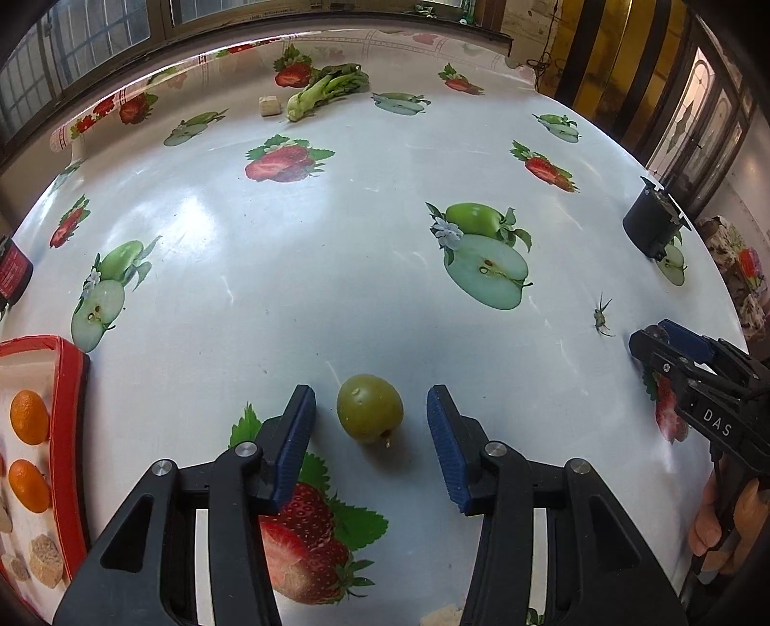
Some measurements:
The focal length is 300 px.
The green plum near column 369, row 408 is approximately 2.6 centimetres in width.
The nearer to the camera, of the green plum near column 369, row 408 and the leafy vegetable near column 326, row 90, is the green plum.
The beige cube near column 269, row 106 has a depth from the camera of 25.8 centimetres.
